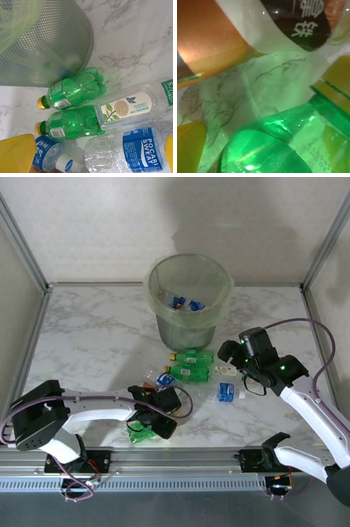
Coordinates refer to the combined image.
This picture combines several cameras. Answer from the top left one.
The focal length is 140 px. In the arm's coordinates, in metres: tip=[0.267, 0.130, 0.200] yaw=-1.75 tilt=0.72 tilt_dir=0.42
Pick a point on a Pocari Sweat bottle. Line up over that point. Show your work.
Pocari Sweat bottle: pixel (128, 154)
Going straight down, the gripper lands at: (140, 123)
Offset right in the image ~ -0.016 m
Offset up in the image ~ -0.043 m
Image right, in the arm's axes = (cos(yaw), sin(yaw)) = (cos(-1.75), sin(-1.75)) = (-0.178, -0.984)
Image up, in the arm's axes = (-sin(yaw), cos(yaw)) = (0.984, -0.178)
Move = offset right * image right + offset up * image up = -0.016 * (-0.178, -0.984) + (-0.043) * (0.984, -0.178) = (-0.039, 0.023) m
Target = tip + move = (0.267, 0.130) + (-0.039, 0.023) = (0.228, 0.153) m
Distance to move = sqrt((-0.039)**2 + 0.023**2) = 0.045 m
Lined up already (within 0.02 m)? 0.045 >= 0.02, so no
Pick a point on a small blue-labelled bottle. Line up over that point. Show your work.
Small blue-labelled bottle: pixel (48, 155)
Going straight down, the gripper lands at: (140, 123)
Offset right in the image ~ -0.179 m
Offset up in the image ~ -0.070 m
Image right, in the arm's axes = (cos(yaw), sin(yaw)) = (cos(-1.75), sin(-1.75)) = (-0.178, -0.984)
Image up, in the arm's axes = (-sin(yaw), cos(yaw)) = (0.984, -0.178)
Move = offset right * image right + offset up * image up = -0.179 * (-0.178, -0.984) + (-0.070) * (0.984, -0.178) = (-0.037, 0.189) m
Target = tip + move = (0.267, 0.130) + (-0.037, 0.189) = (0.230, 0.319) m
Distance to move = sqrt((-0.037)**2 + 0.189**2) = 0.193 m
Lined up already (within 0.02 m)? 0.193 >= 0.02, so no
